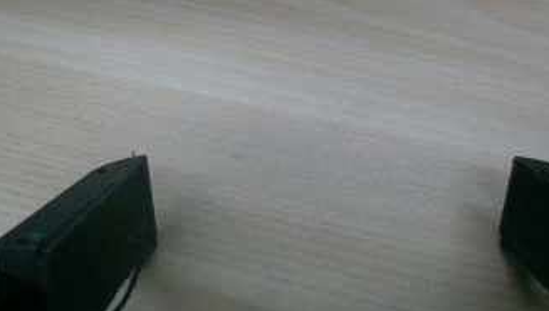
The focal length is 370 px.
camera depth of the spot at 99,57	12.8 cm.
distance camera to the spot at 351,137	11.0 cm.
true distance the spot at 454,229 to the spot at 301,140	4.9 cm.
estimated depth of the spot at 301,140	11.0 cm.
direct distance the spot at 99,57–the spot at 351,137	9.0 cm.
